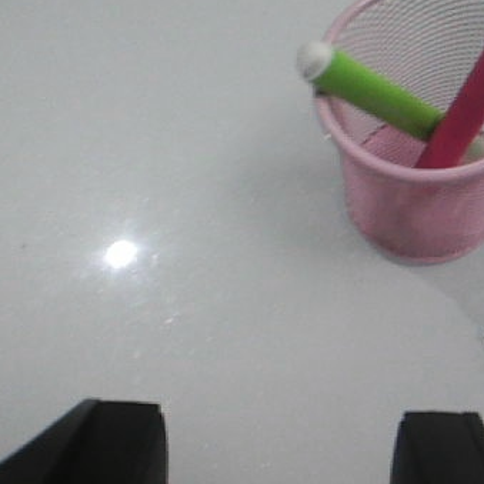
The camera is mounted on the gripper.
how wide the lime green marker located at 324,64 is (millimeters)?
15 mm
